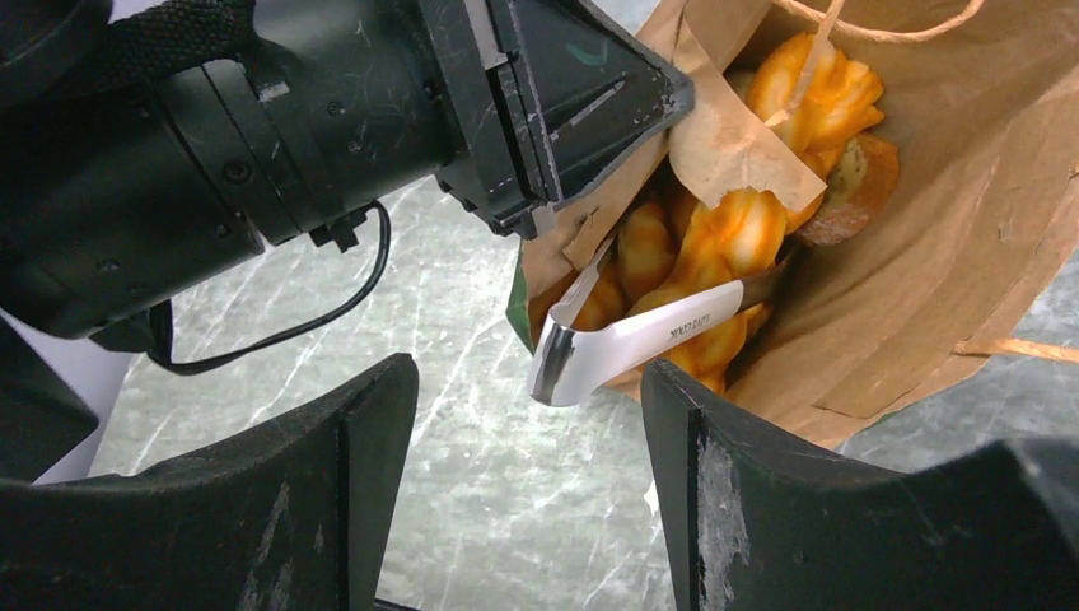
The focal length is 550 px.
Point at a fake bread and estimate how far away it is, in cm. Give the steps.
Position in the image: (863, 178)
Edges: (824, 244), (886, 141)
Apparent span = √((886 − 824)² + (244 − 141)²) = 120 px
Actual span ≈ 6.1 cm
Depth = focal length × actual span / apparent span = 550 × 6.1 / 120 = 28.0 cm
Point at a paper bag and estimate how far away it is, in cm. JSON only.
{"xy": [923, 287], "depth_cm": 22.2}
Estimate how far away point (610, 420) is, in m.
0.428
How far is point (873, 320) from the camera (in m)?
0.239
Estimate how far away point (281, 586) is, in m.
0.078
